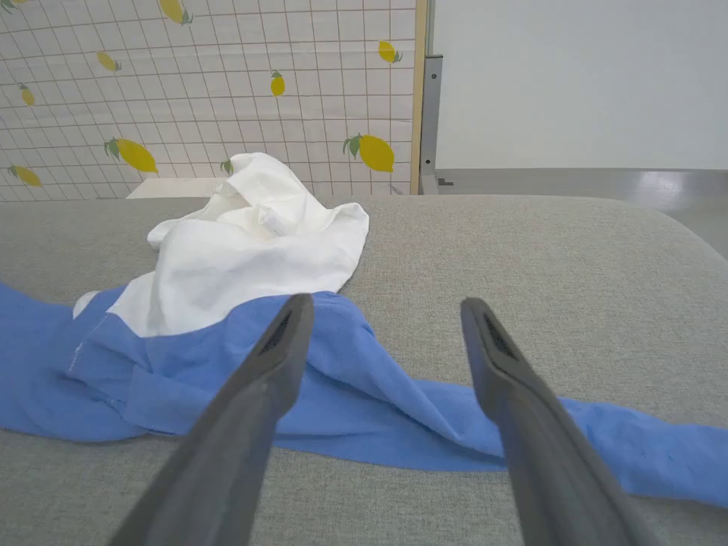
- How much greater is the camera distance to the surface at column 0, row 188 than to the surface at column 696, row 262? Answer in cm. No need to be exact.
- about 67 cm
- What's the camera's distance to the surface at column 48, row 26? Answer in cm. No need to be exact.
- about 73 cm
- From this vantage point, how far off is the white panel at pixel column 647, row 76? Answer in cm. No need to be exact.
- about 88 cm
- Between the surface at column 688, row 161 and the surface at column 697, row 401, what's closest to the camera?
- the surface at column 697, row 401
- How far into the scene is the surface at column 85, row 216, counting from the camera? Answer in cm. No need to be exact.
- about 40 cm
